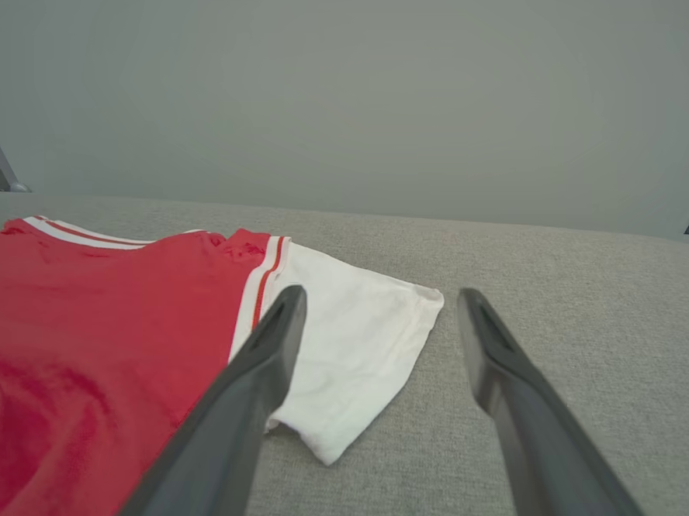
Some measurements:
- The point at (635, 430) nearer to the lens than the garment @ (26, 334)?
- yes
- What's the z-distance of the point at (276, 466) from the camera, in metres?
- Its depth is about 0.166 m.
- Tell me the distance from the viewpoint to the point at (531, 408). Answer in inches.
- I'd estimate 2.7 in.
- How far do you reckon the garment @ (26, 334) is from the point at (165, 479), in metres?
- Looks like 0.231 m.
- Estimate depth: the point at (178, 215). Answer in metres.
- Depth: 0.372 m.
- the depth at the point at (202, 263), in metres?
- I'd estimate 0.276 m.
